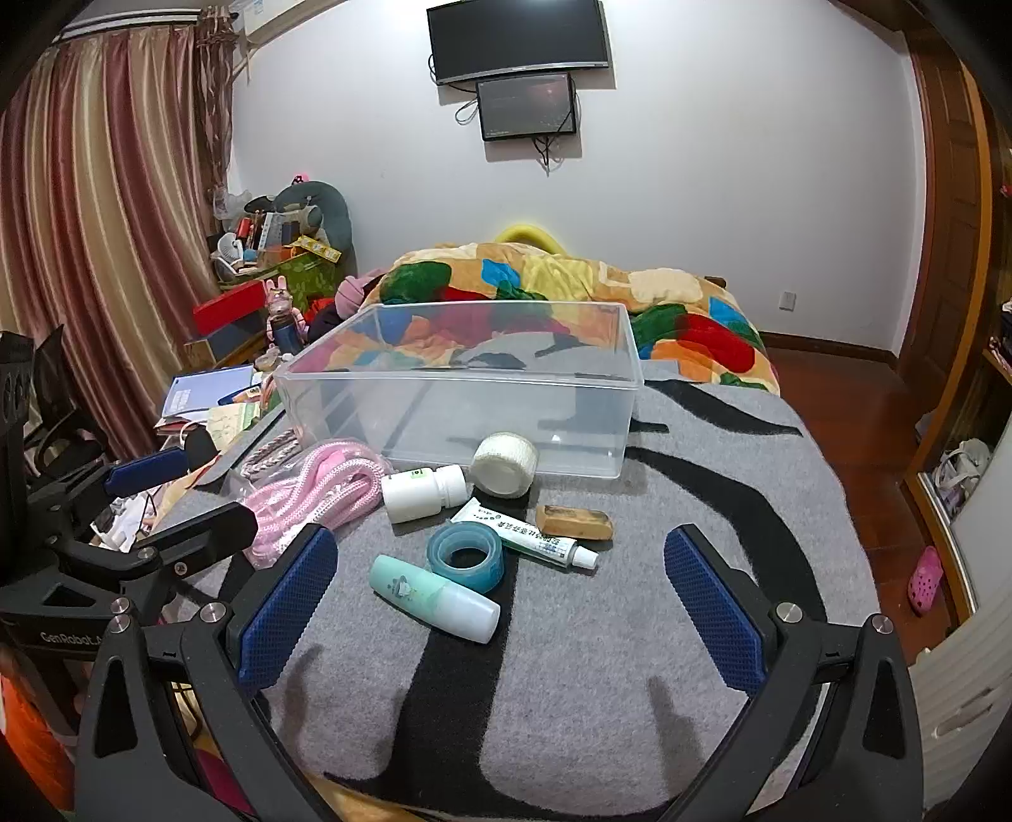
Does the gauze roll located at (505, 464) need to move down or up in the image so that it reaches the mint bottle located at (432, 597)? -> Down.
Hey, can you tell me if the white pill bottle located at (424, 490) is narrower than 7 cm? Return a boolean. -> True
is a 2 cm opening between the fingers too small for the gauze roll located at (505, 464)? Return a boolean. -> True
